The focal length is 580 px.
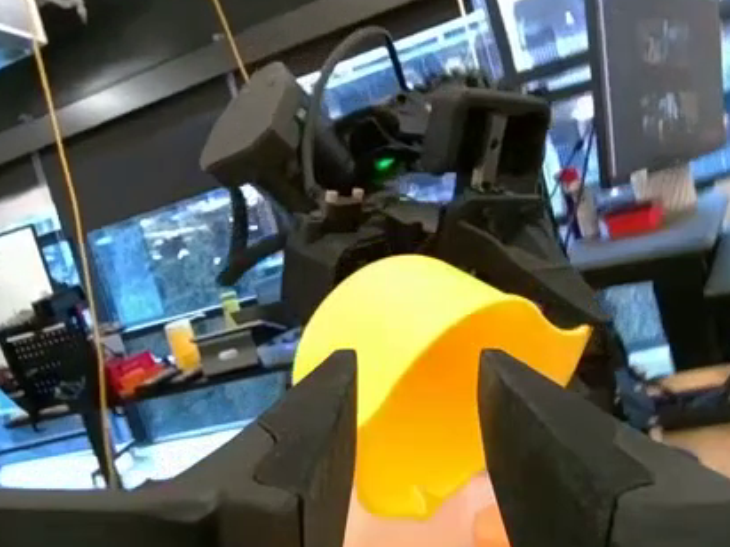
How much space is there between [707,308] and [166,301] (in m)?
3.49

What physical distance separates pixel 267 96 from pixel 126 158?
145.68 inches

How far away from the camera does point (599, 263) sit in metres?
1.08

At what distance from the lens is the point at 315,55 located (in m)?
3.26

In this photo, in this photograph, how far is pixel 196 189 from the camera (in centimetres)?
362.2

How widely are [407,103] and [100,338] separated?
2.36 m

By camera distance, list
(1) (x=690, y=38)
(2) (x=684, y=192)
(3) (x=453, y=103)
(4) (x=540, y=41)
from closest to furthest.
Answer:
(3) (x=453, y=103) < (1) (x=690, y=38) < (2) (x=684, y=192) < (4) (x=540, y=41)

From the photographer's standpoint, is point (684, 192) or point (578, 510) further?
point (684, 192)

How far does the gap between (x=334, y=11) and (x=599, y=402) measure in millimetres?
3004

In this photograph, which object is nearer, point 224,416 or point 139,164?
point 139,164

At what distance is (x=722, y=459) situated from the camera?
58.8 cm

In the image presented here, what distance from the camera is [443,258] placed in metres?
0.28

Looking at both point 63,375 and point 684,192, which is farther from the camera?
point 63,375

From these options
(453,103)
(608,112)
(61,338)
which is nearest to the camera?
(453,103)

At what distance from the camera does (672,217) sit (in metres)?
1.27

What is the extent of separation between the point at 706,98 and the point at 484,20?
214.3 centimetres

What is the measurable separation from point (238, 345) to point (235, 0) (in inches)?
84.34

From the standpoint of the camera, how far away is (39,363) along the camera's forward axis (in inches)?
93.88

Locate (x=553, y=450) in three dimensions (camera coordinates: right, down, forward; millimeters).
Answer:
(24, 22, 73)

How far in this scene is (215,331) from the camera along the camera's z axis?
7.549 feet

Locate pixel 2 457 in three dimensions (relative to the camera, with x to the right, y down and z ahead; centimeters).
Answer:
(-275.1, 139.6, 431.4)

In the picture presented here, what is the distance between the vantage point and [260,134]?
0.973ft

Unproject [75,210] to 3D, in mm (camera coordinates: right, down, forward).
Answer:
(-1897, -413, 3735)
